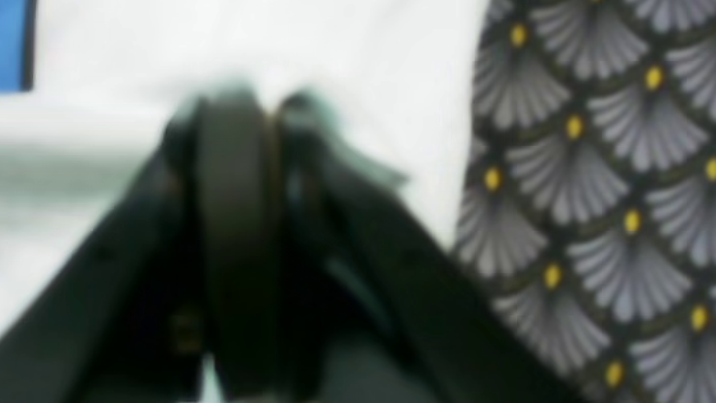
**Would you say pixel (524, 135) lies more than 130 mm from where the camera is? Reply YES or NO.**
YES

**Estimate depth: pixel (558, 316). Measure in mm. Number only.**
190

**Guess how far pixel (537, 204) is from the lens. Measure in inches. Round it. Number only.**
8

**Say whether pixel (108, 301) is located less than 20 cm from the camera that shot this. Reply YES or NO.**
YES

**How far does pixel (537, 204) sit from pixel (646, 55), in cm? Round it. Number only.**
5

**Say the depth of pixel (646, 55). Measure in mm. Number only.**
204

